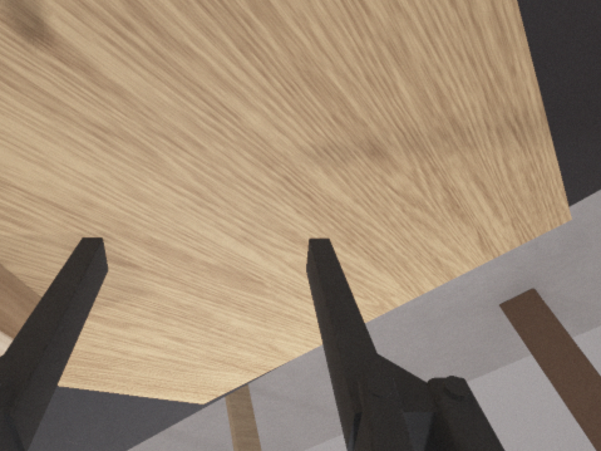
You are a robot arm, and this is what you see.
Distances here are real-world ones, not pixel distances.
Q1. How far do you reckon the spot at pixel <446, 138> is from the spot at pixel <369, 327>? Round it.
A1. Roughly 2.36 meters.

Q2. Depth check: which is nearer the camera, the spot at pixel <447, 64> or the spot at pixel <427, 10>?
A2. The spot at pixel <427, 10>.

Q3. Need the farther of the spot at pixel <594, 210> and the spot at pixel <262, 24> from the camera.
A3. The spot at pixel <594, 210>.

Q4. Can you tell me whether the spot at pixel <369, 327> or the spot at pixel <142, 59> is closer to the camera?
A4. The spot at pixel <142, 59>.

